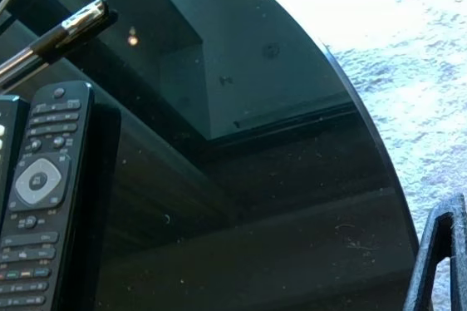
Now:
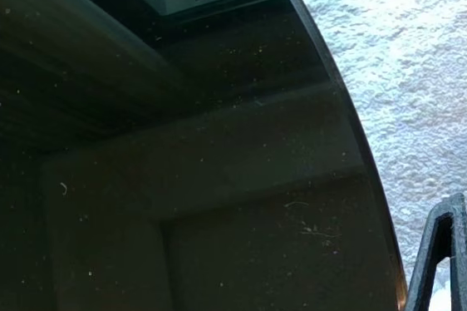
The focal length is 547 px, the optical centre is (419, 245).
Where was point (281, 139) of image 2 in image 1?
[334, 181]
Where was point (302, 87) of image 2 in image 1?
[351, 144]
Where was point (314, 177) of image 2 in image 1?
[359, 207]
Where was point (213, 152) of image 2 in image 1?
[282, 192]
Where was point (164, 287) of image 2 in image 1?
[238, 293]
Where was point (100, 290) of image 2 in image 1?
[188, 297]
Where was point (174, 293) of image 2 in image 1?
[245, 297]
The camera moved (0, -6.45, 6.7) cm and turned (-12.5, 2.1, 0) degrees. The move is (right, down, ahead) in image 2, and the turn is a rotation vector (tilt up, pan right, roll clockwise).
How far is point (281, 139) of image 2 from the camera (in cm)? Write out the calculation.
Match in image 1: (334, 181)
Lens distortion: small
Corrected for the turn = (334, 181) rotated by (12.5, -2.1, 0) degrees = (308, 54)
Parallax in y = 54 - 139 = -85 px
Pixels from centre = 54 - 245 = -191 px
Depth = (focal length * move down - pixels from centre * move ahead) / parallax = (547 * (-6.45) - (-191) * 6.7) / (-85) = (-3528.15 - (-1279.7)) / (-85) = -2248.45 / (-85) = 26.5 cm
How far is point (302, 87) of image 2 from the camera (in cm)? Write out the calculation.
Match in image 1: (351, 144)
Lens distortion: small
Corrected for the turn = (351, 144) rotated by (12.5, -2.1, 0) degrees = (325, 12)
Parallax in y = 12 - 87 = -75 px
Pixels from centre = 12 - 245 = -233 px
Depth = (focal length * move down - pixels from centre * move ahead) / parallax = (547 * (-6.45) - (-233) * 6.7) / (-75) = (-3528.15 - (-1561.1)) / (-75) = -1967.05 / (-75) = 26.2 cm
